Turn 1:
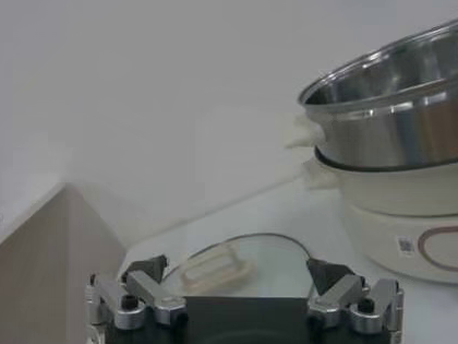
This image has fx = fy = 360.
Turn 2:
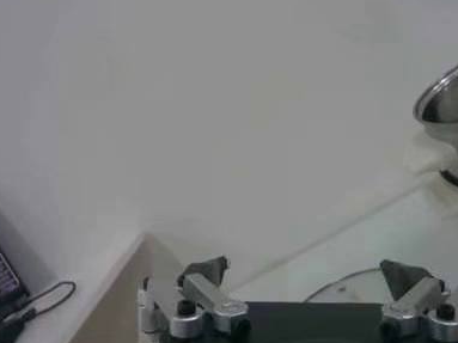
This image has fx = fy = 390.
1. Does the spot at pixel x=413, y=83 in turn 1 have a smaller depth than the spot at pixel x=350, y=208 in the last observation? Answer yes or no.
Yes.
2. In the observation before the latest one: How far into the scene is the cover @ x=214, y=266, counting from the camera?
0.541 m.
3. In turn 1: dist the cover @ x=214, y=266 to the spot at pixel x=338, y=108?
0.303 m.
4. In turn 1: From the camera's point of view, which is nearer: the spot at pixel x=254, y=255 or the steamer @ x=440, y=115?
The steamer @ x=440, y=115.
